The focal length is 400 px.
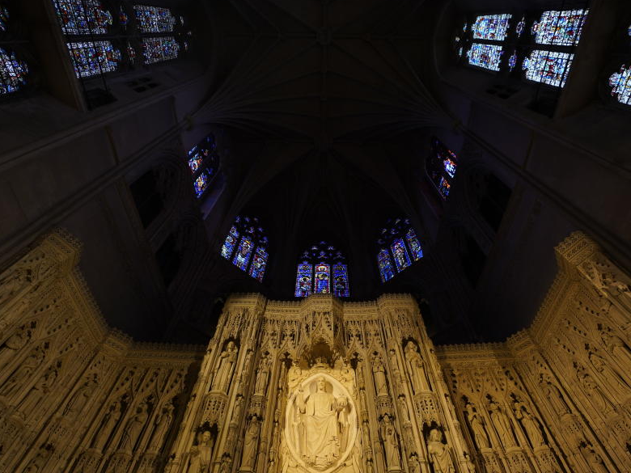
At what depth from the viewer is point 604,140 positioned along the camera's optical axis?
685cm

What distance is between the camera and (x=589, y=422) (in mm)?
6049

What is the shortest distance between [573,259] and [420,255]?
977 cm

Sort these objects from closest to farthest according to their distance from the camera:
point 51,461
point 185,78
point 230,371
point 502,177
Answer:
point 51,461 < point 230,371 < point 502,177 < point 185,78

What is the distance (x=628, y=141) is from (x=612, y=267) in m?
2.35

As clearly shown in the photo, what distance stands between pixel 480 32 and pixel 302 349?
1207 centimetres

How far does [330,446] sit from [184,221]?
9.50m

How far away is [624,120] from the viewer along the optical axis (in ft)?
23.3

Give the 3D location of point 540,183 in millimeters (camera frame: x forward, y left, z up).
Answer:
(8192, -4757, 1104)

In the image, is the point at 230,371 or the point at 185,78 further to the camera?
the point at 185,78

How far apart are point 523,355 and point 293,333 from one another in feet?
15.4

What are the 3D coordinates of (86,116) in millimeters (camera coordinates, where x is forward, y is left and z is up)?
(8143, 4523, 2387)

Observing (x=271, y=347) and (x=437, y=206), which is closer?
(x=271, y=347)

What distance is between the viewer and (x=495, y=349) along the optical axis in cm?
824

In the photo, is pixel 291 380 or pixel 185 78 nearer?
pixel 291 380

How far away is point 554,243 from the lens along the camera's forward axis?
7733 mm

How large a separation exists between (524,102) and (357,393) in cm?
800

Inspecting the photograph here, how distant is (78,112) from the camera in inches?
320

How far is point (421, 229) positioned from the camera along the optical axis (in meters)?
16.1

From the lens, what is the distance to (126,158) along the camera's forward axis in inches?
371

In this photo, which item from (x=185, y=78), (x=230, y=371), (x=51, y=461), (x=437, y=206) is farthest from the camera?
(x=437, y=206)

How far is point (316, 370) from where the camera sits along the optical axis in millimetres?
7673

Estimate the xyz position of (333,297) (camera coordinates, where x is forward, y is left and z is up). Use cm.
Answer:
(884, -42, -138)
